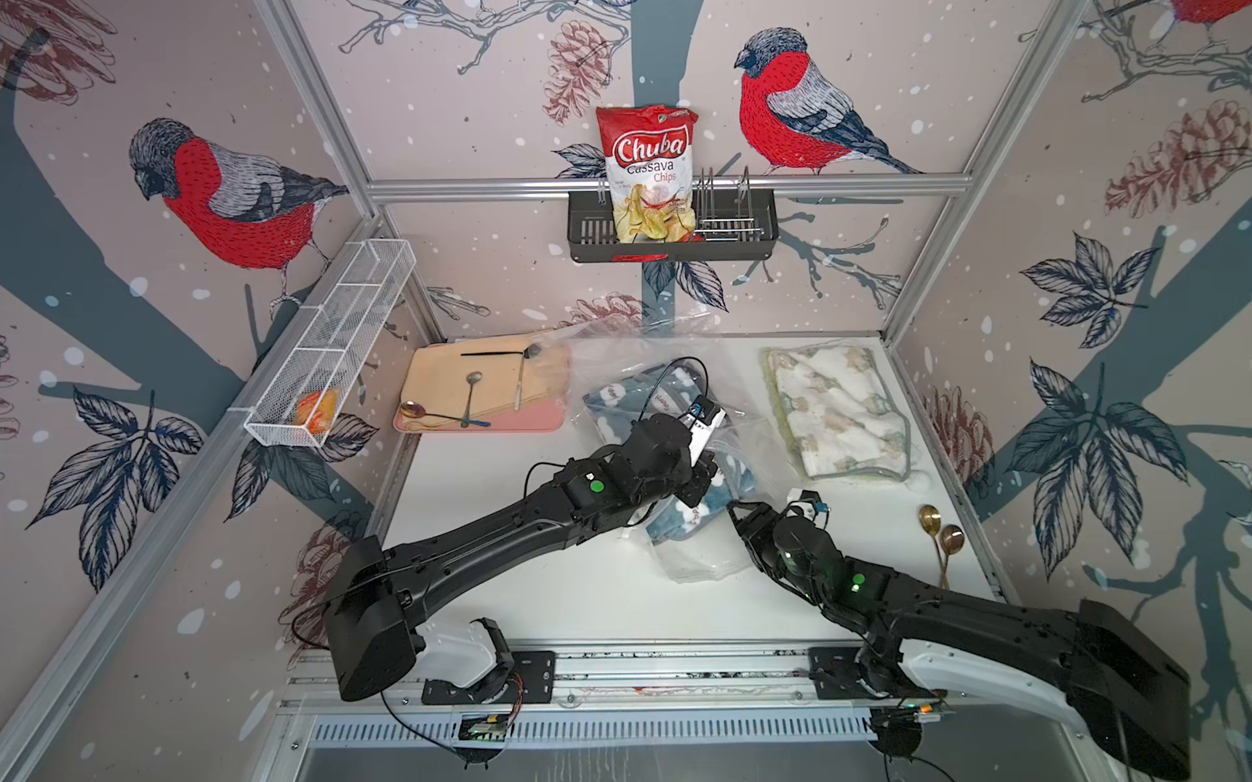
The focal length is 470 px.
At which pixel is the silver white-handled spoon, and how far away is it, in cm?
(516, 405), 108.6 cm
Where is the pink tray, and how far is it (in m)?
(544, 413), 1.082 m
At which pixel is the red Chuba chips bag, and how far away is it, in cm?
(651, 164), 82.9 cm
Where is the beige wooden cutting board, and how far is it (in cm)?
(517, 367), 117.0 cm
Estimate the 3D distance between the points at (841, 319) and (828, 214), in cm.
31.6
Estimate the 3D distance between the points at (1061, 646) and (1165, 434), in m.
0.382
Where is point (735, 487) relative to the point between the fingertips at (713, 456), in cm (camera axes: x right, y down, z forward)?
6.1, 7.9, 12.6
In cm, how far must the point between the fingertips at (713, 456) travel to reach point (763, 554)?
16.8
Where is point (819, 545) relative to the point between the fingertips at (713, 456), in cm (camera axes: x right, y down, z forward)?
11.7, 9.2, -13.1
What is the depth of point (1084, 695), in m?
0.421
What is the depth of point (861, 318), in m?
1.256
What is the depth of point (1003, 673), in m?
0.533
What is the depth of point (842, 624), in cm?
61.5
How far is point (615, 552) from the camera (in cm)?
88.4
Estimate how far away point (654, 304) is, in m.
1.227
